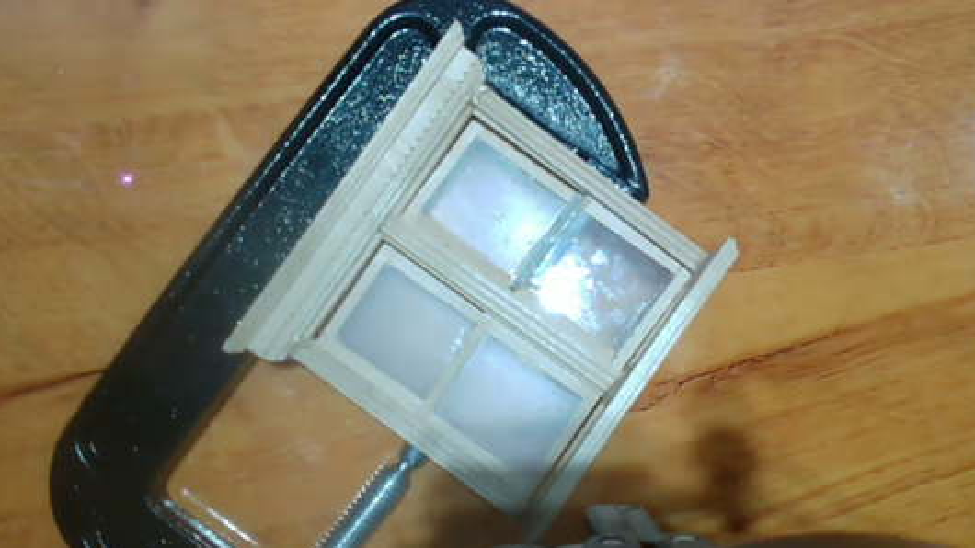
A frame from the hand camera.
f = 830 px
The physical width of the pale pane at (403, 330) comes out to 1.8 inches.
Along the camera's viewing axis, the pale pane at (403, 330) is 13.8 inches out.
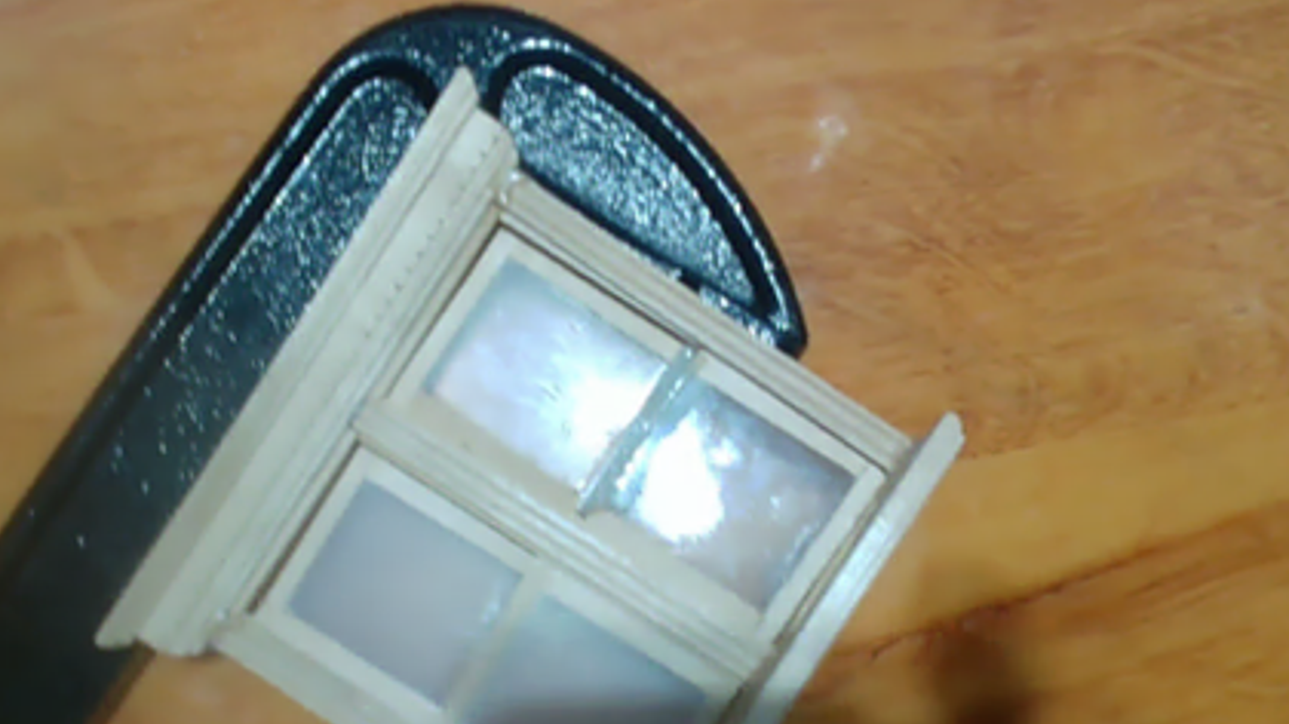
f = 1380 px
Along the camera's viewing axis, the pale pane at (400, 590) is 13.6 inches out.
